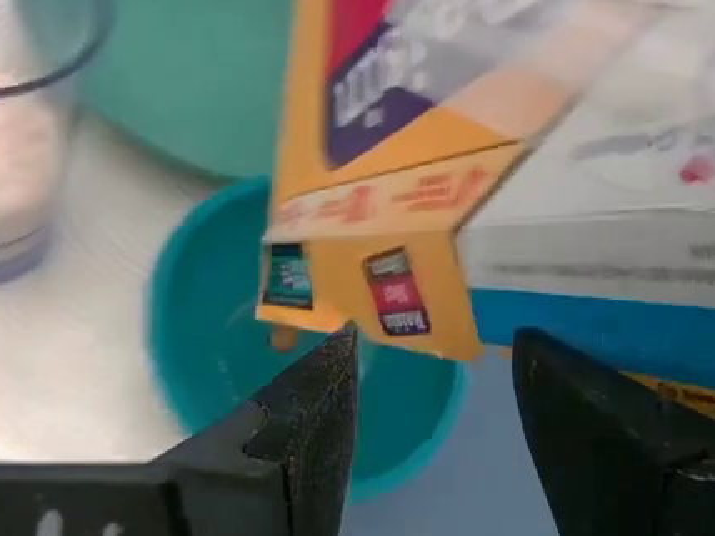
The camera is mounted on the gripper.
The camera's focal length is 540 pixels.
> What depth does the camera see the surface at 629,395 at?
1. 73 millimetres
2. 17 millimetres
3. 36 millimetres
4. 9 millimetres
1. 73 millimetres
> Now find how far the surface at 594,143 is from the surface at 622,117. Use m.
0.006 metres
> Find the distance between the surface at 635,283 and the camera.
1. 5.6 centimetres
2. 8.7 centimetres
2. 8.7 centimetres
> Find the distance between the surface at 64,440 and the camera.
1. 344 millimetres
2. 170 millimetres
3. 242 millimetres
3. 242 millimetres
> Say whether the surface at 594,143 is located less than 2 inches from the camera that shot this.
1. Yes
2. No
2. No
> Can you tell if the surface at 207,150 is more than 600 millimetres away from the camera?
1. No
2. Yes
1. No
